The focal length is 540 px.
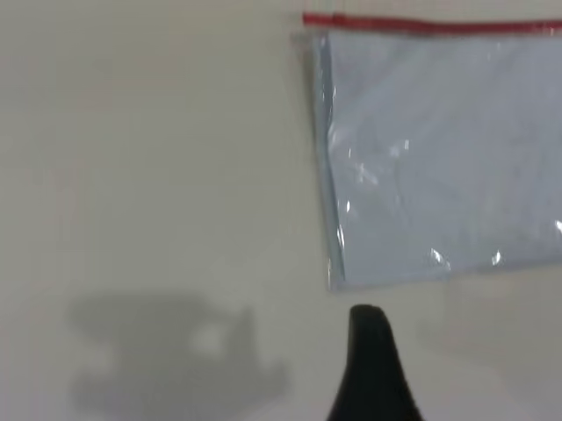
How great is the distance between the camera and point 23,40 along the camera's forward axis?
441 millimetres

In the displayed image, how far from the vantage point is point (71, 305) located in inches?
16.31

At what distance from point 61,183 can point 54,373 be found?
0.14 m

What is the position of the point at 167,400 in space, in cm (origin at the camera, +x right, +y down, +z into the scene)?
(-9.2, 14.1, 41.5)

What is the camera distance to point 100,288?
42.0 cm

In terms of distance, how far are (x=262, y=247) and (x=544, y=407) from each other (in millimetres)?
285

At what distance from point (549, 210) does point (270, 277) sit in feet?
0.90

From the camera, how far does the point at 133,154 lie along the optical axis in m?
0.44

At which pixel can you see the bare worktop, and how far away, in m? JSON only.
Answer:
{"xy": [158, 158], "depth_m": 0.446}

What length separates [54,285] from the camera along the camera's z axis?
0.41 meters

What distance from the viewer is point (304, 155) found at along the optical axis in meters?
0.47

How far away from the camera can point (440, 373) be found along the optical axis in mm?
460

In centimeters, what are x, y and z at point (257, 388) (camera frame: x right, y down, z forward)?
(-2.3, 13.7, 42.9)

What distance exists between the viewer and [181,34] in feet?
1.53

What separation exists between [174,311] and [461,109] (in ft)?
1.04
